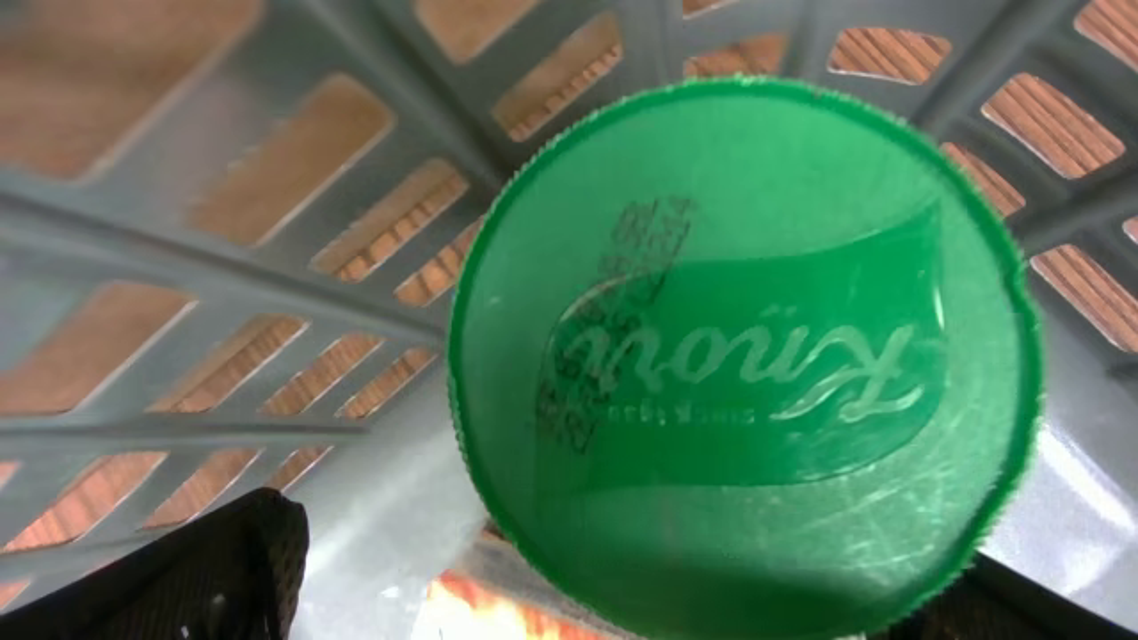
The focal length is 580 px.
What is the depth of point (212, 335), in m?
0.085
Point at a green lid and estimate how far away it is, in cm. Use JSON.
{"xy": [749, 388], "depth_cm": 5.9}
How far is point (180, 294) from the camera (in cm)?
7.5
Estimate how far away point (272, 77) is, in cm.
5.9
